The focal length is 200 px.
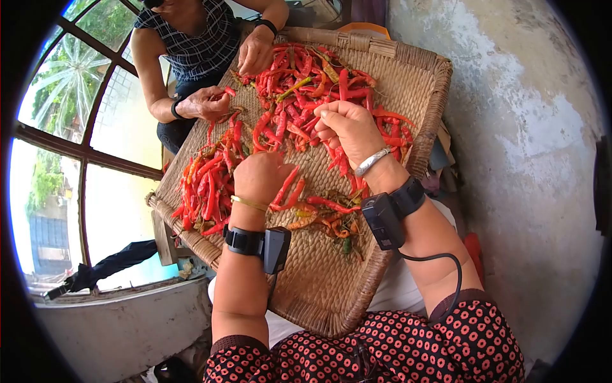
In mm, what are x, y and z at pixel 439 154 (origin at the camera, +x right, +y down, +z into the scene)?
(408, -100, 517)

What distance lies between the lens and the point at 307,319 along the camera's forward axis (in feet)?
0.867

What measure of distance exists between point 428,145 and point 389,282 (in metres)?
0.262

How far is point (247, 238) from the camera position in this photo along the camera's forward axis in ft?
0.861

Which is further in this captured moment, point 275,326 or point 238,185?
point 275,326

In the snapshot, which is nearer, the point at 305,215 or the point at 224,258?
the point at 224,258

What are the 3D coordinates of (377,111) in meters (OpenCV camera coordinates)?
(0.145, -0.162, 0.387)

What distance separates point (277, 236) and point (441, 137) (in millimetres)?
587

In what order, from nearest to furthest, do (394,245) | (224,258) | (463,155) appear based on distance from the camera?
(394,245) < (224,258) < (463,155)

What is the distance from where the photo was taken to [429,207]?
0.211 m

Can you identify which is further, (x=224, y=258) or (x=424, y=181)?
(x=424, y=181)

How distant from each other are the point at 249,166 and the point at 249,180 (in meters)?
0.025

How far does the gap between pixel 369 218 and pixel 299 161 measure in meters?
0.247

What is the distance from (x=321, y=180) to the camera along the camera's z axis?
1.324 ft

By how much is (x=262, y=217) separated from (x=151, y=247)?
0.833m

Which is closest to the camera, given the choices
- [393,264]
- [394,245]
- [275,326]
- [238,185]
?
[394,245]

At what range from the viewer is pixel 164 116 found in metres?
0.409

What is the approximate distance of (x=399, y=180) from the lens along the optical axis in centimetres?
21.6

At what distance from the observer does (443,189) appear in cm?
62.6

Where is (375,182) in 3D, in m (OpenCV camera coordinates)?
(0.080, -0.005, 0.232)

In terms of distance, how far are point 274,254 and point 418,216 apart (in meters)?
0.198

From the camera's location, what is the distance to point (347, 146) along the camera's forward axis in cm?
23.0

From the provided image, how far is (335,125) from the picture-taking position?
0.233 metres
